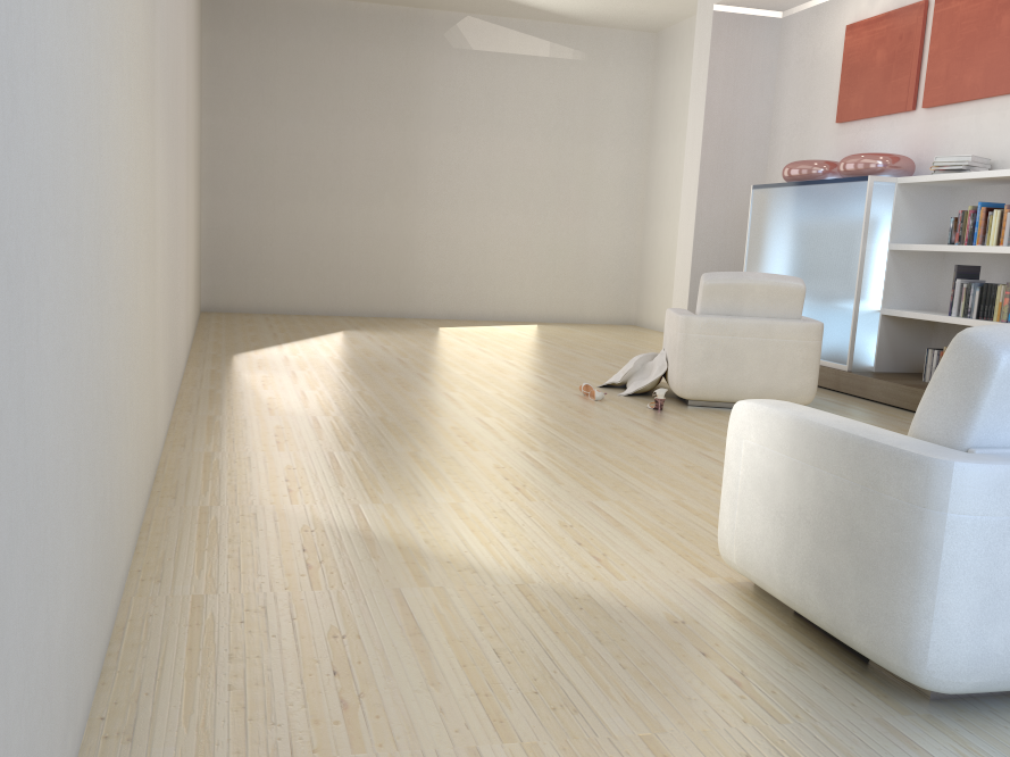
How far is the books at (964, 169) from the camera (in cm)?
686.0
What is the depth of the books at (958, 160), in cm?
685.9
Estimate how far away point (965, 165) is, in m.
6.851
